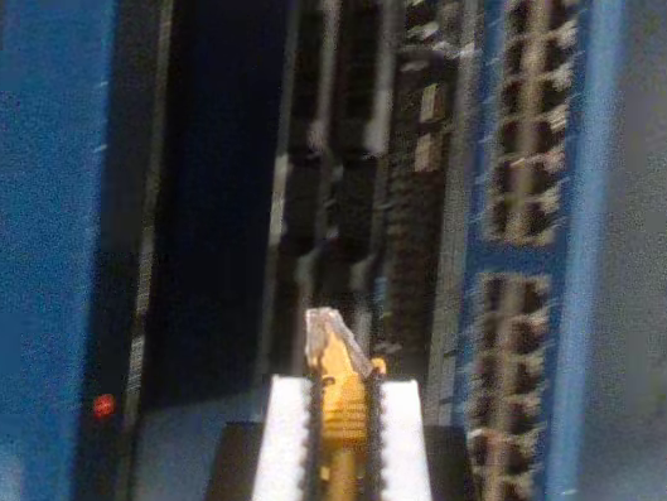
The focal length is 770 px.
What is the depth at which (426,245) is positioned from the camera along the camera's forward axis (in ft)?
0.93

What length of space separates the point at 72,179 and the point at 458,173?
0.20 meters

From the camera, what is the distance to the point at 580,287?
0.27 meters

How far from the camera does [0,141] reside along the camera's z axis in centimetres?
35.4

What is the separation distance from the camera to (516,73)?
0.886ft

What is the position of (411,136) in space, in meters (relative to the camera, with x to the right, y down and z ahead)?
(0.030, -0.043, 0.288)

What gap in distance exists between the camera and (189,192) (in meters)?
0.39

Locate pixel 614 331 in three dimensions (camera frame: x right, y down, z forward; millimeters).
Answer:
(109, 31, 298)

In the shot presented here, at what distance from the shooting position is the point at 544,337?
0.871 feet

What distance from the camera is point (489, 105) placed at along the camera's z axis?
27.6 centimetres

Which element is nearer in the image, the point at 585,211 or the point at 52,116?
the point at 585,211

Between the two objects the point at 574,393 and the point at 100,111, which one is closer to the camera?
the point at 574,393

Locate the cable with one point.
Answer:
[341, 414]

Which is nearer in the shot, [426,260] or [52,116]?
[426,260]

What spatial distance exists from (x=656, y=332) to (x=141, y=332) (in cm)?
25.6

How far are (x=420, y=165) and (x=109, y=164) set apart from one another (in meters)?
0.18

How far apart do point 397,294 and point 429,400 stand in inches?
1.59

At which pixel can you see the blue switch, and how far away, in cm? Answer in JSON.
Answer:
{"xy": [576, 246], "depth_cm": 26.0}

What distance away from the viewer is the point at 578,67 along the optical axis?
10.14 inches
